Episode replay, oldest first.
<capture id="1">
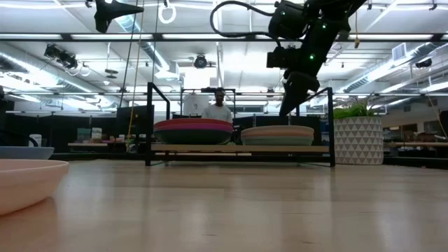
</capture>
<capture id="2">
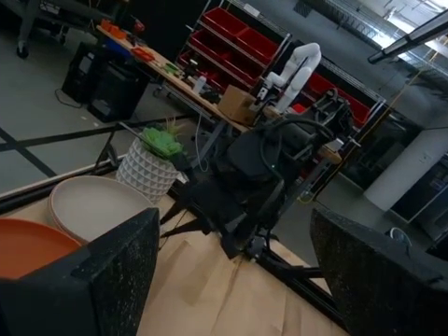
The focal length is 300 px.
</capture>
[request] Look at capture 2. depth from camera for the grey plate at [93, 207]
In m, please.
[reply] About 0.54 m
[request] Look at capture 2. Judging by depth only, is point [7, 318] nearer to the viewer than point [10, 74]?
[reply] Yes
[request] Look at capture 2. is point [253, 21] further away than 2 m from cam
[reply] Yes
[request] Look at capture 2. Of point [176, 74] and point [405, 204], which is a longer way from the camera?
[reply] Point [405, 204]
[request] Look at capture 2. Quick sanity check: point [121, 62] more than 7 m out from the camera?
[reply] No
